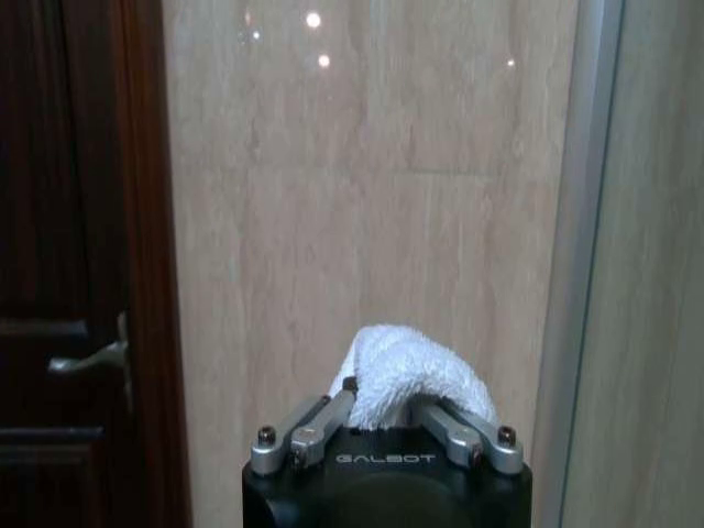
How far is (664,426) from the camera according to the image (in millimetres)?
501

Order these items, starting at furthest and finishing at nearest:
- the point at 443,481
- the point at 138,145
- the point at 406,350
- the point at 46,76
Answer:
1. the point at 46,76
2. the point at 138,145
3. the point at 406,350
4. the point at 443,481

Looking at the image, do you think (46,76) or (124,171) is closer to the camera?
(124,171)

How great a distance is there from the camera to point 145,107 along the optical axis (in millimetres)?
420

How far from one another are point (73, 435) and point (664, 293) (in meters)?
0.92

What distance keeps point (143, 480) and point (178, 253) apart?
249mm

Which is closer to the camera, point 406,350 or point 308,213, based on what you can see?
point 406,350

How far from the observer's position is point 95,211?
0.55 m

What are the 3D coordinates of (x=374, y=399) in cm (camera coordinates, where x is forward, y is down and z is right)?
(14.9, 4.1, 0.8)

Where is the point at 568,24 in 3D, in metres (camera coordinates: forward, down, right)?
(0.436, -0.225, 0.261)

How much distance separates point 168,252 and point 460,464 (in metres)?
0.42

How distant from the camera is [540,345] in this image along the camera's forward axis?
48.8 centimetres

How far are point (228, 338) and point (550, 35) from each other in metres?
0.50

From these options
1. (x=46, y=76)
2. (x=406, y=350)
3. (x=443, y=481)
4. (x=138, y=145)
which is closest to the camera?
(x=443, y=481)

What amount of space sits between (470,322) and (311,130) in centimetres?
28.2

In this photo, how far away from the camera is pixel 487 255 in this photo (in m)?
0.47

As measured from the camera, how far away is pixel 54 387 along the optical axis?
0.58 meters

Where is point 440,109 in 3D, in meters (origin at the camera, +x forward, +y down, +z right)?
(0.446, -0.149, 0.106)

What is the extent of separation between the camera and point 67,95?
0.52 meters

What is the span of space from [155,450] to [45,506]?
31.5 centimetres

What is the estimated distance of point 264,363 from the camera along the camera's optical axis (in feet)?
1.59

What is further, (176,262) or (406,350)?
(176,262)

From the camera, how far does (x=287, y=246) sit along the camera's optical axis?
1.521 ft
